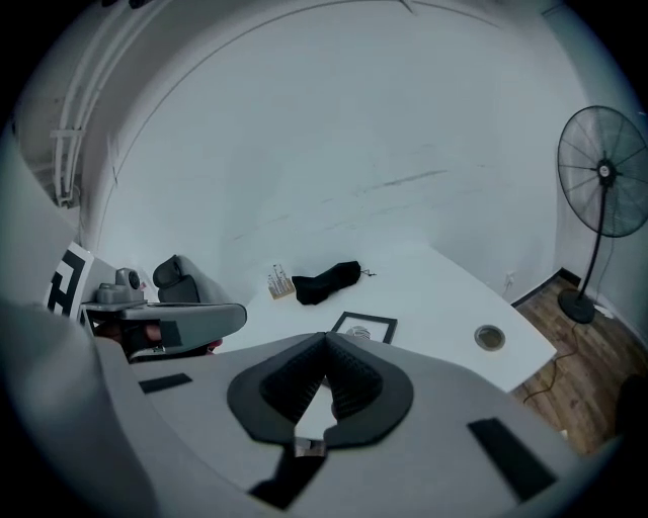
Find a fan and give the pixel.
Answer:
(605, 171)

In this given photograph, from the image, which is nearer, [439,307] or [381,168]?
[439,307]

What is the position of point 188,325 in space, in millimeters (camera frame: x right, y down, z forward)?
(-98, 49, 83)

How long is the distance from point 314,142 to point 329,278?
1.792 feet

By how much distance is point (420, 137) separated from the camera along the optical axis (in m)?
0.468

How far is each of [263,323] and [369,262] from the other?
503 mm

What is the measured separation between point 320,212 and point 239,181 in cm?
40.3

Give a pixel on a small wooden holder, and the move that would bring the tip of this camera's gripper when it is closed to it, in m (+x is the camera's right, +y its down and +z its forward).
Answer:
(279, 281), offset (-0.199, 0.056, 0.566)

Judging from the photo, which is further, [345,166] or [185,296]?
[185,296]

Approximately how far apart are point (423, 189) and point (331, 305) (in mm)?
596

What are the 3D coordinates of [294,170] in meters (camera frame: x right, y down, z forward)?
(-0.128, -0.357, 0.571)

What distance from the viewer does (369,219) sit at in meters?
0.618

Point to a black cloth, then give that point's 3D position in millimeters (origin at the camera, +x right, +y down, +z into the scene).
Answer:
[327, 281], at (8, 92, 574)

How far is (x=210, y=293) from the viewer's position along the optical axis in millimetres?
867

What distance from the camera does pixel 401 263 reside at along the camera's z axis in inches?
23.29

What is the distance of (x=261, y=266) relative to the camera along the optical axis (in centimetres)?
74.7

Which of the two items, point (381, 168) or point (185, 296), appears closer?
point (381, 168)

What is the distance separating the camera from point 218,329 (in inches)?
4.18

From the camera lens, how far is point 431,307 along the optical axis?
0.343m

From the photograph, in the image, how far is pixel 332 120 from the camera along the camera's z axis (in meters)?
0.483
